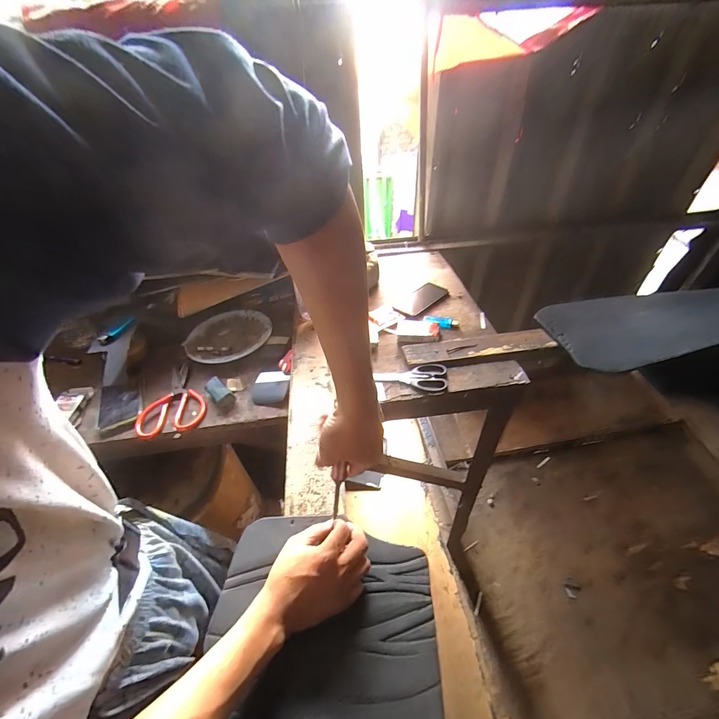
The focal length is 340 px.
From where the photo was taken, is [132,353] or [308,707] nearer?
[308,707]

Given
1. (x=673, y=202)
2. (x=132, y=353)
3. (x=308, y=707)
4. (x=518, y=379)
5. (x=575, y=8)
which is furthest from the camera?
(x=673, y=202)

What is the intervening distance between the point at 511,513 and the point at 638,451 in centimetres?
57.9

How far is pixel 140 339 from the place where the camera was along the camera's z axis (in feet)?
2.54

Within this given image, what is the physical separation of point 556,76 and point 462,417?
1.16 metres

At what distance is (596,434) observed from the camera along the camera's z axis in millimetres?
1385

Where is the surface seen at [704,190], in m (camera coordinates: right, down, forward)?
(1.220, -0.595, 1.196)

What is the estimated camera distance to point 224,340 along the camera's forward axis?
806mm

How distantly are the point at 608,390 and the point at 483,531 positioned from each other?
830mm

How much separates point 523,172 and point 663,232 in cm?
66.0

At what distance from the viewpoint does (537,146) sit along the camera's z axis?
3.450 feet

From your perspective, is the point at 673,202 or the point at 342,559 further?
the point at 673,202

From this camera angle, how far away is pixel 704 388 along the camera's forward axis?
1730mm

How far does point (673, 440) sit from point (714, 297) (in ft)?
2.77

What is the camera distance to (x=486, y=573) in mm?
1095

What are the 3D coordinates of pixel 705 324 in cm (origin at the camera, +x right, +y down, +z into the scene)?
(71.0, -7.1, 69.2)

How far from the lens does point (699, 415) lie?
1457mm

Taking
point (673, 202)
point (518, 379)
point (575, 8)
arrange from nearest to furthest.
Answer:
point (518, 379) < point (575, 8) < point (673, 202)

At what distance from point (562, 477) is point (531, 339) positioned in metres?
0.89

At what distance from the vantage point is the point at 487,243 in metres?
1.18

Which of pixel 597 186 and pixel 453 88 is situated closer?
pixel 453 88

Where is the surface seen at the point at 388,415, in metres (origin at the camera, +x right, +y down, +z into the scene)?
(0.058, 0.111, 0.673)

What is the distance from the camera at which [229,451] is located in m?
1.03
